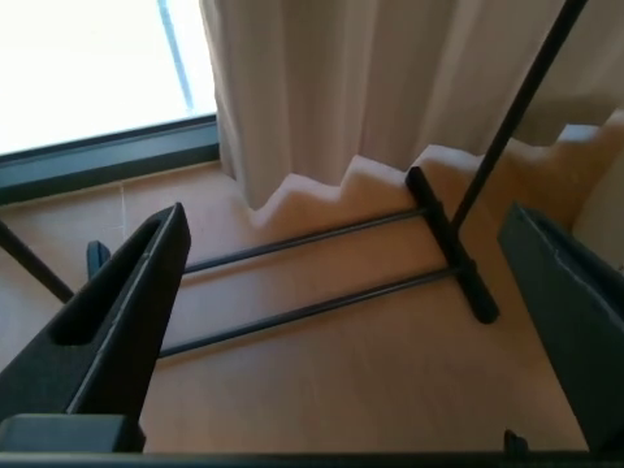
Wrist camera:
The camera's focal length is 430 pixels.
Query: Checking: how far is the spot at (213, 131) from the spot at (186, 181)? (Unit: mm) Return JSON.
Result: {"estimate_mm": 143}
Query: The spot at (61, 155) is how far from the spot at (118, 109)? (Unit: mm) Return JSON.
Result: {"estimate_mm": 181}
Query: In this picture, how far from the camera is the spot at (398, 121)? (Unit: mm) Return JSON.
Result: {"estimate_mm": 953}
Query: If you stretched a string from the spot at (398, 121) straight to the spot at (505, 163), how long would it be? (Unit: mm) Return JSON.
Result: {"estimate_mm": 381}
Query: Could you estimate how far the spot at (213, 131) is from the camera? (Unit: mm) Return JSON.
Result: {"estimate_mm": 1083}
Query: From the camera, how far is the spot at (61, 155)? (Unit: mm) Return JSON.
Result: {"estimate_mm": 1036}
